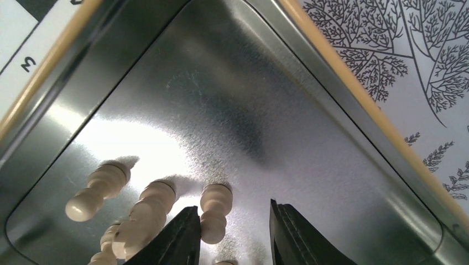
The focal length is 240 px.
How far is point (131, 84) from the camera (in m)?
0.104
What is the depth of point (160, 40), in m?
0.098
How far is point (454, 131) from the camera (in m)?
0.113
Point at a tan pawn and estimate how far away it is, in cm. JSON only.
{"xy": [217, 195], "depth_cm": 11.3}
